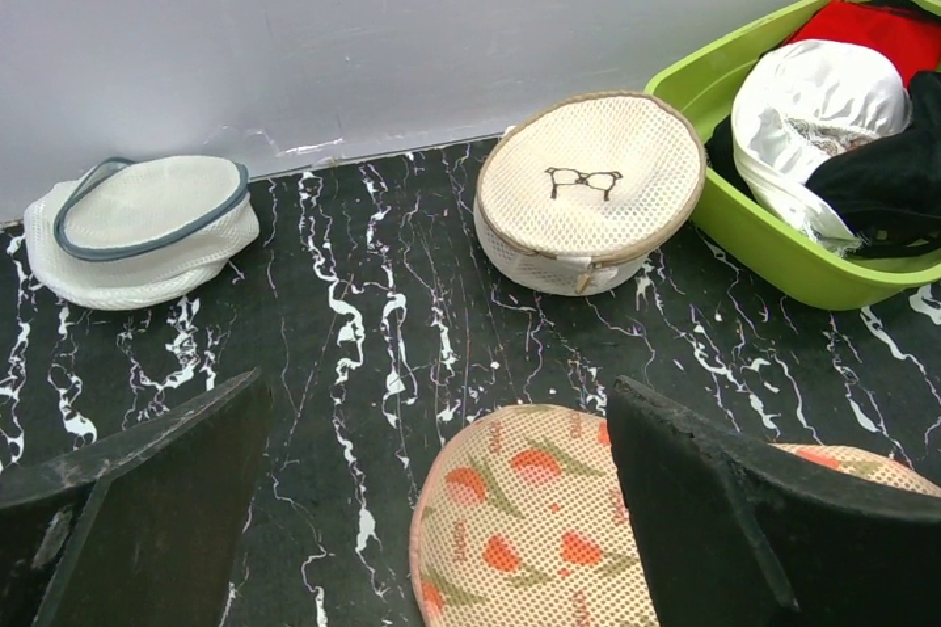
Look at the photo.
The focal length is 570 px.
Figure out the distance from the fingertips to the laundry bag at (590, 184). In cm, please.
30.7
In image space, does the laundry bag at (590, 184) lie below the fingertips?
no
